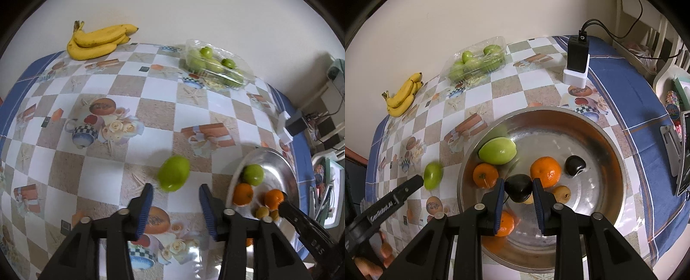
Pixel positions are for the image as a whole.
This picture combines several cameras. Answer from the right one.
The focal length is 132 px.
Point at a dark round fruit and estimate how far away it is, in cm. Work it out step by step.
Position in the image: (519, 189)
Edge pixels: (518, 173), (518, 203)
Span in the image = 203 − 173 = 30 px
Real span ≈ 2.8 cm
Depth = focal length × real span / span in the image = 132 × 2.8 / 30 = 12.3 cm
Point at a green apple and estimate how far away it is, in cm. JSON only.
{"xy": [498, 151], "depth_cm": 17.8}
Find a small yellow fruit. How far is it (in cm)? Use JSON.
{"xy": [563, 193], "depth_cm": 14.7}
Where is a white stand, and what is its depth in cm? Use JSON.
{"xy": [575, 77], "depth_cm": 20.9}
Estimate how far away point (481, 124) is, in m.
0.241
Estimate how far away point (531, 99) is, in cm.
23.7
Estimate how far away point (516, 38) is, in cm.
32.8
